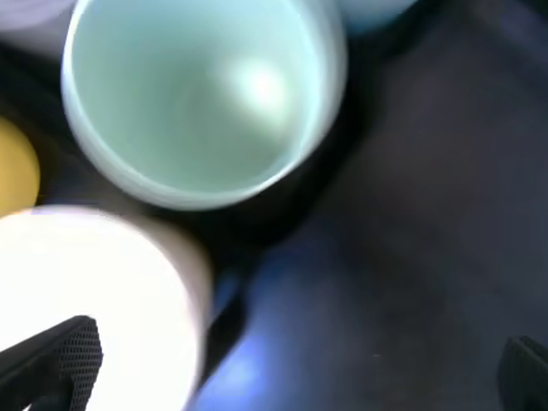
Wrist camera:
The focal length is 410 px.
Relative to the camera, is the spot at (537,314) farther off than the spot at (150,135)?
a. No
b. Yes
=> b
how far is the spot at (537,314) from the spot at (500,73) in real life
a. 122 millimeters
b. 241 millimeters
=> a
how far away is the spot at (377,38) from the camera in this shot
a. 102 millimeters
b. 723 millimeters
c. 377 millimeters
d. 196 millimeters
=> d
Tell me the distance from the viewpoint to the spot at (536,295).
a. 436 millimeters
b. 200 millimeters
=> b
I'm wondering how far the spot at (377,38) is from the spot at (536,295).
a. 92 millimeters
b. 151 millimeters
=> b
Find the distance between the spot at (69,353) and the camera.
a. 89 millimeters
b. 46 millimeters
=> a
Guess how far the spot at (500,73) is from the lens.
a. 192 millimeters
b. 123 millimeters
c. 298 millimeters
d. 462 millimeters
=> a
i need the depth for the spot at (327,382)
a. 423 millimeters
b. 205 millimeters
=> b
